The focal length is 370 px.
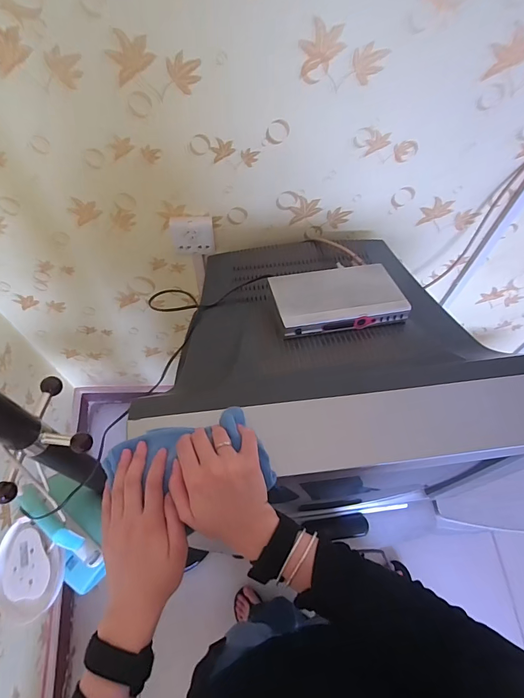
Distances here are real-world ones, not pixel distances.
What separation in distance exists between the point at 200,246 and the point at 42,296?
478 millimetres

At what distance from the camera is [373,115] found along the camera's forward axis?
2.019 feet

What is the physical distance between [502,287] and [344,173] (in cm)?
56.4

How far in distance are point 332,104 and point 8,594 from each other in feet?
3.18

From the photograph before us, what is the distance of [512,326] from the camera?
43.09 inches

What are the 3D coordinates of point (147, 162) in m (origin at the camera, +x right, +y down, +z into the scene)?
(-0.204, -0.327, 0.665)

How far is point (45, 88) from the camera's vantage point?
56.1cm

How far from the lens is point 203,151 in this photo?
655 millimetres

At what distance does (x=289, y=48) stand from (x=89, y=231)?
1.660ft

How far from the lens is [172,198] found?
727mm

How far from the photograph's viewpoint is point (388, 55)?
54.7 centimetres

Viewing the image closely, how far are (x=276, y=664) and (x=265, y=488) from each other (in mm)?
239

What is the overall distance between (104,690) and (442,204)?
886 mm

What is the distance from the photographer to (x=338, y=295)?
58.0 centimetres

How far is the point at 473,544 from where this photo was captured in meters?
1.26

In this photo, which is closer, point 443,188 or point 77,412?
point 443,188

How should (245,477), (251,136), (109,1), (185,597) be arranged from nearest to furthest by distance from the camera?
1. (245,477)
2. (109,1)
3. (251,136)
4. (185,597)

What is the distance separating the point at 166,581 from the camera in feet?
1.13

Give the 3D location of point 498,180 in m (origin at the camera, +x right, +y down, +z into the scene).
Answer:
(0.437, -0.310, 0.711)

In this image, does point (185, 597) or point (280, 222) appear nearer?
point (280, 222)

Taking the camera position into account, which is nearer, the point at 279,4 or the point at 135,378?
the point at 279,4

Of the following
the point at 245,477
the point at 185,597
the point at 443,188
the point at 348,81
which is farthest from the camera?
the point at 185,597

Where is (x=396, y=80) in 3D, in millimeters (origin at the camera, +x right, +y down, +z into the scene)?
(199, -398, 574)
